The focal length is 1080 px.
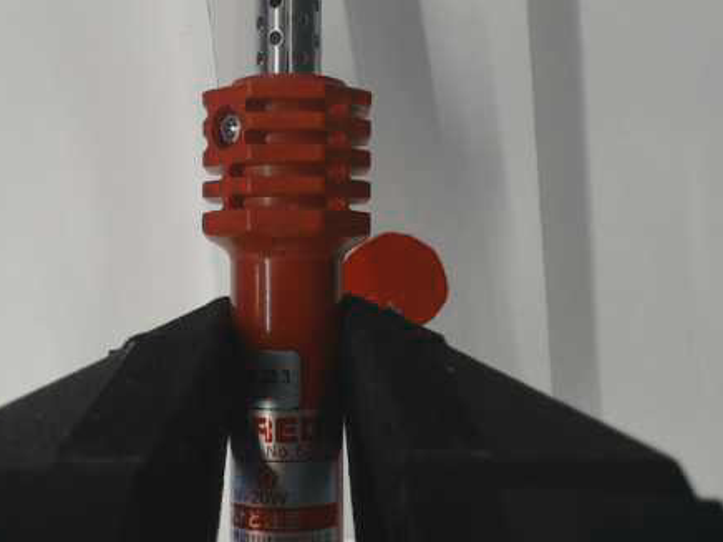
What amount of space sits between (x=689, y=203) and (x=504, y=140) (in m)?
0.047

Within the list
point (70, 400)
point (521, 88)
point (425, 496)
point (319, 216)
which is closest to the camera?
point (425, 496)

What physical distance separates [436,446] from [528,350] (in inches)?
4.39

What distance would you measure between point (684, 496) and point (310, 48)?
93 mm

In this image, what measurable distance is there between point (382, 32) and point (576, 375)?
0.083 metres

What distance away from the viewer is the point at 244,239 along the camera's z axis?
14.8 cm

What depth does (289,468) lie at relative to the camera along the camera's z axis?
147mm

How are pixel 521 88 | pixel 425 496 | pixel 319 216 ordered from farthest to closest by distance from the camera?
pixel 521 88, pixel 319 216, pixel 425 496

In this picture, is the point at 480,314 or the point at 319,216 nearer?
the point at 319,216

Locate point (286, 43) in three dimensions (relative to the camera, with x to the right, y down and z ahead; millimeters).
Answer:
(-11, -32, 152)

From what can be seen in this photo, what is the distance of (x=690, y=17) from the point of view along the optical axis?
8.15 inches

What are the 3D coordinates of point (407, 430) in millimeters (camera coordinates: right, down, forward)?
(4, 14, 95)

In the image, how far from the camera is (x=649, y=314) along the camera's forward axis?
22.0 centimetres

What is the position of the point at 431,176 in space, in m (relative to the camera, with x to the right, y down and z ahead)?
(0.012, -0.016, 0.189)

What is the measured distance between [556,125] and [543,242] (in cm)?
2.3

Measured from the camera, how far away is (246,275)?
15.0 cm

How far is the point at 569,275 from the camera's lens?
21.6 centimetres

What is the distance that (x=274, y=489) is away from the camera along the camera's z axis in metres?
0.146

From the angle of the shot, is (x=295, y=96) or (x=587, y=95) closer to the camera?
(x=295, y=96)

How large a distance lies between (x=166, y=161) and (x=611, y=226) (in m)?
0.087

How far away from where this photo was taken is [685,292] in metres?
0.219

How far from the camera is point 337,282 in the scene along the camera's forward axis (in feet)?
0.502

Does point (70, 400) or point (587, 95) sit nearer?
point (70, 400)
